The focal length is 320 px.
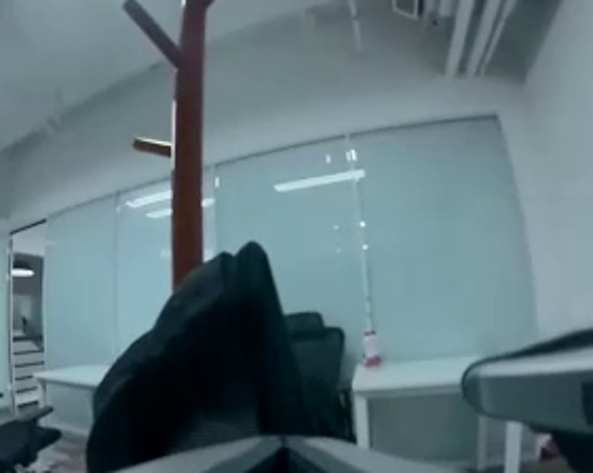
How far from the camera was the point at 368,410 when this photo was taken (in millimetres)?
1462

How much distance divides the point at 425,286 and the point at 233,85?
2.334 meters

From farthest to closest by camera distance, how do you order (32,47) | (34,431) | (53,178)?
1. (53,178)
2. (32,47)
3. (34,431)

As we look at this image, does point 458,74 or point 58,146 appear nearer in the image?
point 458,74

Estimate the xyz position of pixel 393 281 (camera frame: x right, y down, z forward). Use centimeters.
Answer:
(66.7, 30.1, 213.7)

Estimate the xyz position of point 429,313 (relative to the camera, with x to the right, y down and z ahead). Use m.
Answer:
(0.902, 0.501, 2.038)

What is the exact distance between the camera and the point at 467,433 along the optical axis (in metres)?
1.802

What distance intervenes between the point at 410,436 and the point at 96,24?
3.951 m

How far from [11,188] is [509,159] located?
5.570 metres

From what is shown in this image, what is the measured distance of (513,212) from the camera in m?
2.046

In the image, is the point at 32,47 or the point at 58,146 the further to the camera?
the point at 58,146

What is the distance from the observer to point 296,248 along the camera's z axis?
233.6 cm

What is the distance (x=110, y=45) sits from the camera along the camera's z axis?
2403 millimetres

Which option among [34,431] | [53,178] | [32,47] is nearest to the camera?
[34,431]

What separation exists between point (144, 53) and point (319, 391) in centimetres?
314.4

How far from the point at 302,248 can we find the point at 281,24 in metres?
2.078

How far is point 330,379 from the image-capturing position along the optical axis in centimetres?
189.1

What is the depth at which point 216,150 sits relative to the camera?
8.818 ft

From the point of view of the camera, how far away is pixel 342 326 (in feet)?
6.996

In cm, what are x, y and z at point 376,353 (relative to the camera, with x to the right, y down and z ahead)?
(49.2, 69.6, 181.7)

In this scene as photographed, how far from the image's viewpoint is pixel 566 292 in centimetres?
183.2

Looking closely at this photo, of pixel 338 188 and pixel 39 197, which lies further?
pixel 39 197

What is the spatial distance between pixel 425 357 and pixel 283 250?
1252mm
